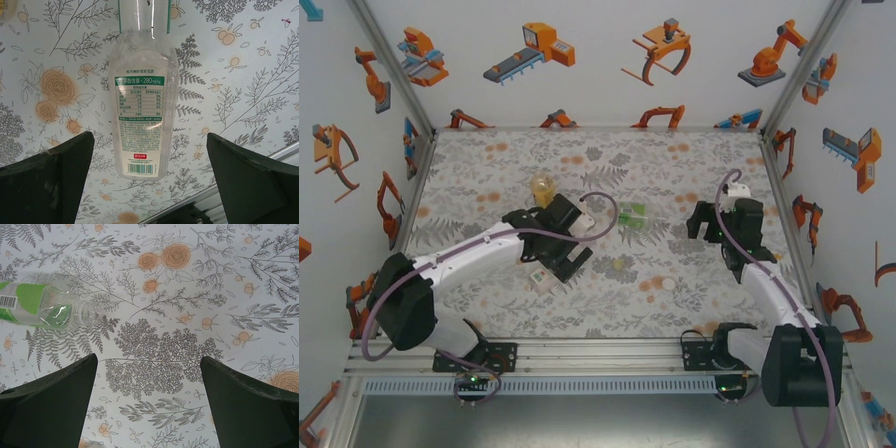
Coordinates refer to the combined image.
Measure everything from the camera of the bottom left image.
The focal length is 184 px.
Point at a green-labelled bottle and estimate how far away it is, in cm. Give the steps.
Pixel: (42, 308)
Edges: (46, 328), (53, 285)
Apparent size = sqrt((53 - 46)^2 + (328 - 285)^2) = 44 px
Real size ≈ 5.6 cm
Depth = focal length * real size / apparent size = 184 * 5.6 / 44 = 23.4 cm
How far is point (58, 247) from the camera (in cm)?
30.2
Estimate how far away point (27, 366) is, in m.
0.281
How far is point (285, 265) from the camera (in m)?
0.228
